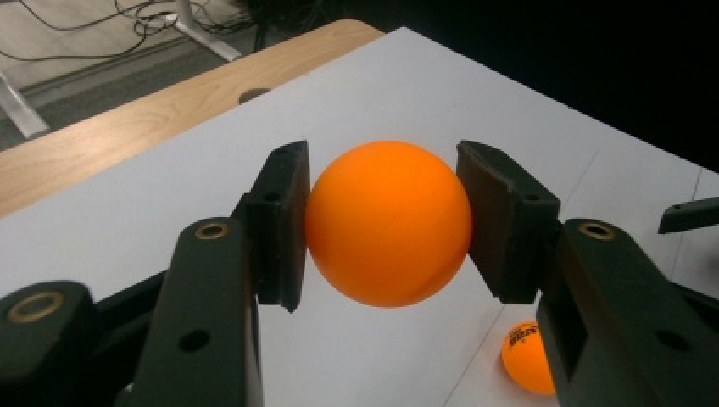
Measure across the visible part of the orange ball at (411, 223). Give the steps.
Real span ~ 4.3 cm
Edge pixels: (306, 223), (470, 223)
Apparent span = 470 - 306 = 164 px
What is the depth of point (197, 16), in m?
1.897
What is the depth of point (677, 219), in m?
0.258
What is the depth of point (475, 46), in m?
1.229
